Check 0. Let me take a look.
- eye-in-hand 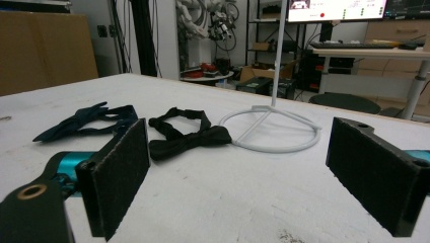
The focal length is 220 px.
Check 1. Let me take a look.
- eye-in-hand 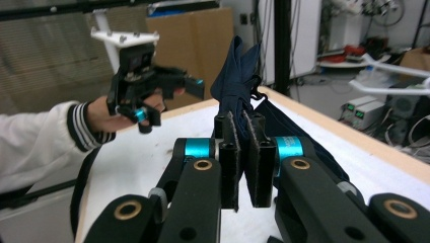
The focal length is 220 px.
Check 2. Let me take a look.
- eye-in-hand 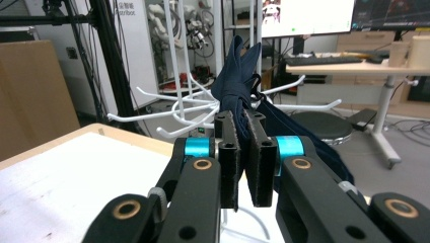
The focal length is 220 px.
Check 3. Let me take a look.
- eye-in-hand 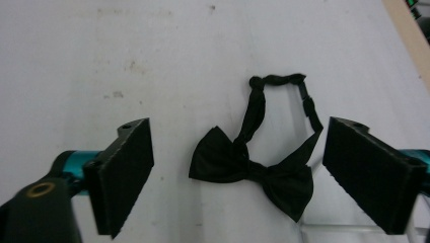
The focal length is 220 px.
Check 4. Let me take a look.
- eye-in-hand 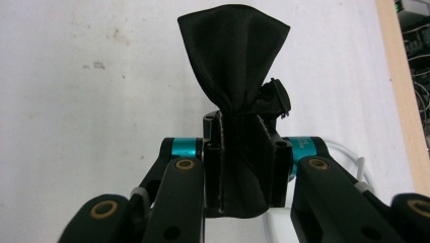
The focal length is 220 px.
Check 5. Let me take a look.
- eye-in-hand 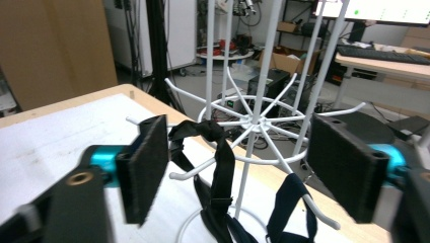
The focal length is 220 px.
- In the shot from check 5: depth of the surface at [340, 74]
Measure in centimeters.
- 248.1 centimetres
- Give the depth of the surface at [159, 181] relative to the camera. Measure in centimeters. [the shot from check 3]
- 17.3 centimetres
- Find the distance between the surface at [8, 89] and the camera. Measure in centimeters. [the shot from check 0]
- 150.6 centimetres
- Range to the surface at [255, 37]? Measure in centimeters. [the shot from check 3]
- 24.6 centimetres
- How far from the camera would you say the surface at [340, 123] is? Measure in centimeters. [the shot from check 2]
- 109.3 centimetres
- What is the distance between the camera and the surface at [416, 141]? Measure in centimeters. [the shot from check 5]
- 152.8 centimetres
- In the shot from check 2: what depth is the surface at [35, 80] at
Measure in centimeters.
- 164.9 centimetres
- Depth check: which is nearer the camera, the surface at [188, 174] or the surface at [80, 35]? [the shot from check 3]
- the surface at [188, 174]
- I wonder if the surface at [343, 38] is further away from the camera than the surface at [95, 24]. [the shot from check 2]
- yes
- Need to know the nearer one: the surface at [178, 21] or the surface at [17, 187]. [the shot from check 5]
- the surface at [17, 187]
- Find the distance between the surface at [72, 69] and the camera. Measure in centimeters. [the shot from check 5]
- 176.7 centimetres
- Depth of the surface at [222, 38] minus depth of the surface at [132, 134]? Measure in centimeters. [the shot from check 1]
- 141.5 centimetres
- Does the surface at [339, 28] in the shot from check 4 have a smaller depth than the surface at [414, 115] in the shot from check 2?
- yes
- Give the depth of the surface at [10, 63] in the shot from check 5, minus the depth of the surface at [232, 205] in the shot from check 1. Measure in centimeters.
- 140.2 centimetres
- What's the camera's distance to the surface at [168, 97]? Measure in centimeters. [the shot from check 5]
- 160.8 centimetres
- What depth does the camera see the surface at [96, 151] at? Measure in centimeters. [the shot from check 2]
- 56.0 centimetres
